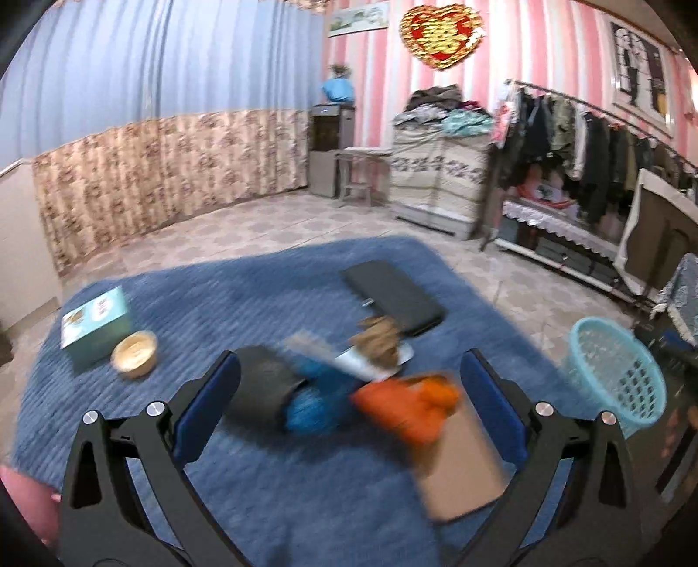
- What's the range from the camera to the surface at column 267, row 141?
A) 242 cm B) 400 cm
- A
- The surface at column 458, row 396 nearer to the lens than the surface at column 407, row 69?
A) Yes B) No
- A
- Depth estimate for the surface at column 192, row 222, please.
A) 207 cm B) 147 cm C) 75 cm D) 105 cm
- A
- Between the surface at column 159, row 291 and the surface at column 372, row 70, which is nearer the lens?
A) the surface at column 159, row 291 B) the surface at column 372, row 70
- A
